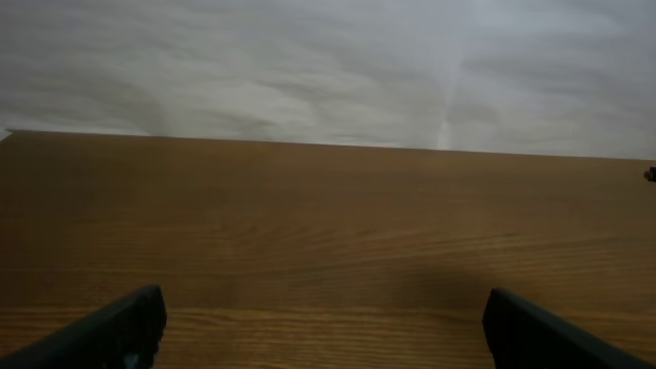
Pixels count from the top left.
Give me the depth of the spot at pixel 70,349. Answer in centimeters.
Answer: 6 cm
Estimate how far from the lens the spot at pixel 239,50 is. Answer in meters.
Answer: 0.55 m
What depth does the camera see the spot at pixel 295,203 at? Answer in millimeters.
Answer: 465 mm
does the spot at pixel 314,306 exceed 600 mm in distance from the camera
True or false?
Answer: false
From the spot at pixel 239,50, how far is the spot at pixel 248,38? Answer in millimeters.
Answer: 26 mm
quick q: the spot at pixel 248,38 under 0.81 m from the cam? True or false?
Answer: true
